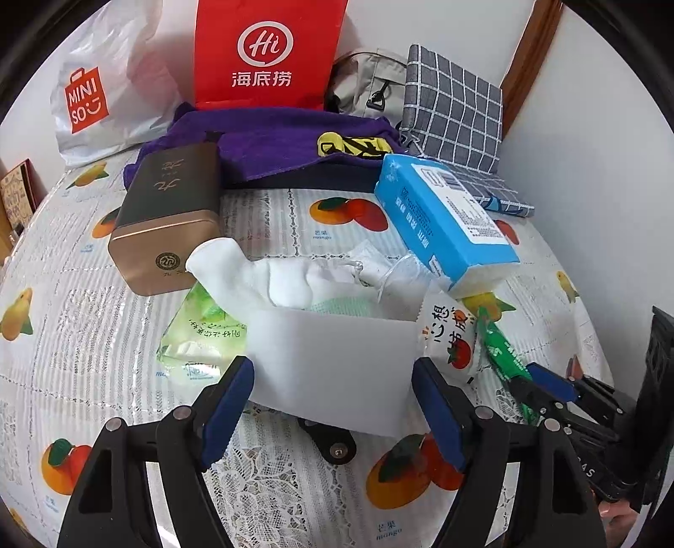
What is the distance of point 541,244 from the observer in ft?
1.166

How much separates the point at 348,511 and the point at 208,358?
12.2 centimetres

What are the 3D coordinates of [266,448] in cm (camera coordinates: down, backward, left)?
(9.0, -12.7, 3.9)

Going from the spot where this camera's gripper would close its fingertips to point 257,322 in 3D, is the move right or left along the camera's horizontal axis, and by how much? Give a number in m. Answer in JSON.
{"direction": "left", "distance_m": 0.036}

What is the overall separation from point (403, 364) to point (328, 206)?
19.7cm

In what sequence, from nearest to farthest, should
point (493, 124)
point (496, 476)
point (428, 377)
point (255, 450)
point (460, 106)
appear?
point (496, 476) < point (428, 377) < point (255, 450) < point (460, 106) < point (493, 124)

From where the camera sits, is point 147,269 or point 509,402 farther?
point 509,402

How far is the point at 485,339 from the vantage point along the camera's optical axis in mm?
176

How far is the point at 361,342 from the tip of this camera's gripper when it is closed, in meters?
0.025

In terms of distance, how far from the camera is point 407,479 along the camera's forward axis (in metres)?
0.129

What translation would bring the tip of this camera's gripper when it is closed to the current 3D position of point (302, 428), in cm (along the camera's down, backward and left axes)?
(4.6, -0.8, 1.8)

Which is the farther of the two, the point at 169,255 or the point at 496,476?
the point at 169,255

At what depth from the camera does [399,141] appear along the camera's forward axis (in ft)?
1.198

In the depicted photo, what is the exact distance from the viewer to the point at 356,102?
0.377m

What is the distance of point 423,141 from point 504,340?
36.0cm

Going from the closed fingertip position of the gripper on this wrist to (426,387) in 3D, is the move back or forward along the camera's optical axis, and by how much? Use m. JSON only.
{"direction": "back", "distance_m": 0.036}

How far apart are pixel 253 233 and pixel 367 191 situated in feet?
0.484

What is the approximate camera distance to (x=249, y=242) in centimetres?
21.2

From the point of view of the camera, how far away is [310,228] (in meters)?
0.236

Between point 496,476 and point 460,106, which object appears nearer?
point 496,476

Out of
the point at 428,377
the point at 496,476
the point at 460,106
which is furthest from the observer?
the point at 460,106

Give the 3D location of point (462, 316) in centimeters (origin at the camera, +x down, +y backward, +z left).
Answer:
(1.9, -18.6, -10.2)

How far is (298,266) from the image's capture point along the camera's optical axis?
0.152 metres

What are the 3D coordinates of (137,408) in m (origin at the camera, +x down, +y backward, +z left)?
(0.073, -0.117, 0.124)

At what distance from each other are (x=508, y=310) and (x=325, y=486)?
0.793 ft

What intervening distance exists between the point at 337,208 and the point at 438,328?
16.0 centimetres

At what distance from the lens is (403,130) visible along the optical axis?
34.8cm
